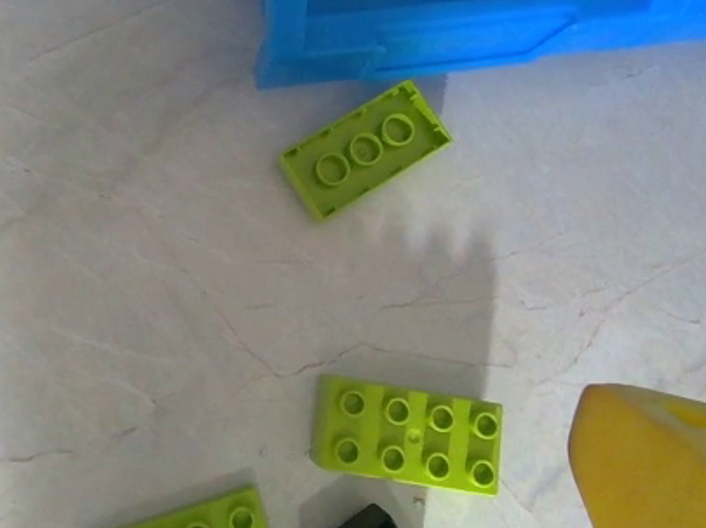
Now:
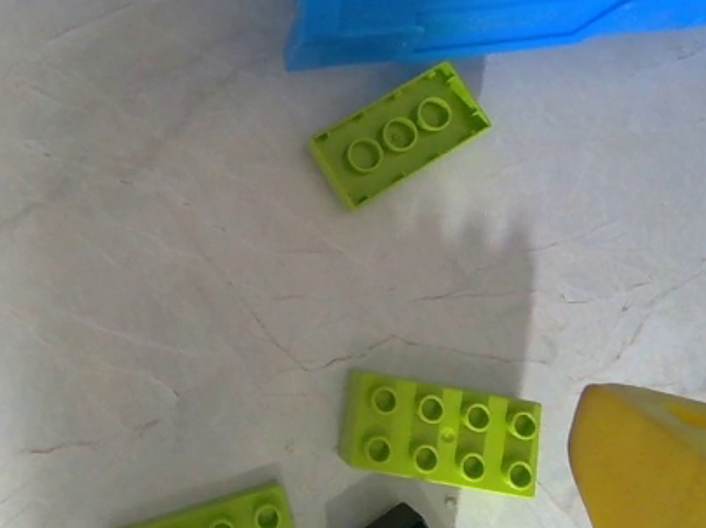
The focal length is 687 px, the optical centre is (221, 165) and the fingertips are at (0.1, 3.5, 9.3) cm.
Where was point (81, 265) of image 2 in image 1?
[60, 278]
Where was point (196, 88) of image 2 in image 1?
[171, 106]
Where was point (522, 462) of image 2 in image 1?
[484, 461]
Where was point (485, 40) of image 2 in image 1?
[443, 60]
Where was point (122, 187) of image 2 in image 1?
[100, 201]
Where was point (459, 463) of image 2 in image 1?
[425, 463]
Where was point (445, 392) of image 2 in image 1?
[411, 395]
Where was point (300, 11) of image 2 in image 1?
[268, 33]
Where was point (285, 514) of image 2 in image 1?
[258, 517]
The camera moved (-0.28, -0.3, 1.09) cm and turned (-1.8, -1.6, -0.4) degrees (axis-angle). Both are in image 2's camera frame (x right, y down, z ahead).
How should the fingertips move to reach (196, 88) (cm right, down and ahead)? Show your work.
In image 1: (171, 106)
Lens distortion: small
Without the rotation = (171, 106) rotated by (1.8, 1.6, 0.4) degrees = (191, 84)
Disparity in x = 191 - 196 = -5 px, too small to triangulate
Depth by eye: about 27.0 cm
Right of the camera = (x - centre x) * depth / focal length = (196 - 221) * 27.0 / 687 = -1.0 cm
Down from the camera = (y - centre y) * depth / focal length = (88 - 165) * 27.0 / 687 = -3.0 cm
Offset = (right, down, depth) - fingertips = (-1.0, -3.0, 27.0) - (0.1, 3.5, 9.3) = (-1.1, -6.5, 17.7) cm
Between the fingers? no
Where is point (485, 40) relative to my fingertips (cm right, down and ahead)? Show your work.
In image 1: (443, 60)
Lens distortion: small
Without the rotation = (443, 60) rotated by (1.8, 1.6, 0.4) degrees = (466, 38)
Disparity in x = 466 - 485 = -19 px
Pixels from centre = 466 - 221 = 245 px
Depth = (focal length * move right - pixels from centre * move ahead) / disparity = (687 * (-0.28) - 245 * 1.09) / (-19) = (-192.36 - 267.05) / (-19) = -459.41 / (-19) = 24.2 cm
Right of the camera = (x - centre x) * depth / focal length = (485 - 221) * 24.2 / 687 = 9.3 cm
Down from the camera = (y - centre y) * depth / focal length = (40 - 165) * 24.2 / 687 = -4.4 cm
Offset = (right, down, depth) - fingertips = (9.3, -4.4, 24.2) - (0.1, 3.5, 9.3) = (9.2, -7.9, 14.9) cm
Between the fingers? no
